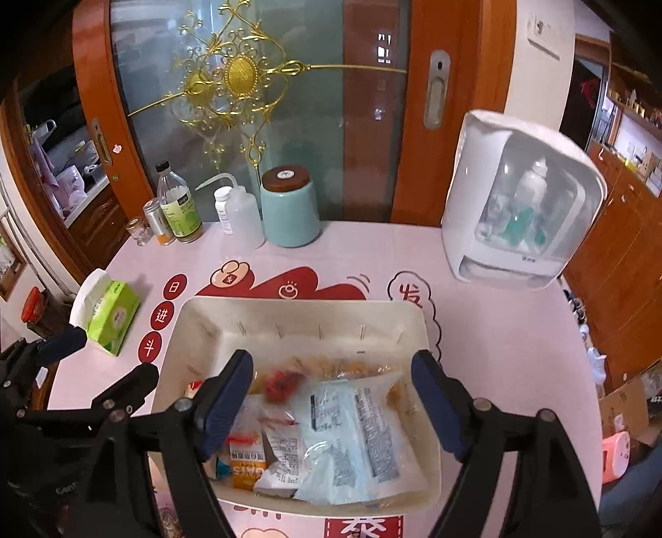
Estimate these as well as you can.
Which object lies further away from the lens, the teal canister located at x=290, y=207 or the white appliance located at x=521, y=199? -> The teal canister is further.
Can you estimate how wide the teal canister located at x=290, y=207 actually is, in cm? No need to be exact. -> I'd say 10cm.
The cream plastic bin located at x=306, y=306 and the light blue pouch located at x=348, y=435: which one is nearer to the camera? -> It's the light blue pouch.
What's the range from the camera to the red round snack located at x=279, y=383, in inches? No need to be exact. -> It's 11in away.
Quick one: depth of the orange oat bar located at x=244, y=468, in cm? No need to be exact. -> Approximately 22cm.
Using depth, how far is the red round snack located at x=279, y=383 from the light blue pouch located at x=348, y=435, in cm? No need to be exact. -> About 11cm.
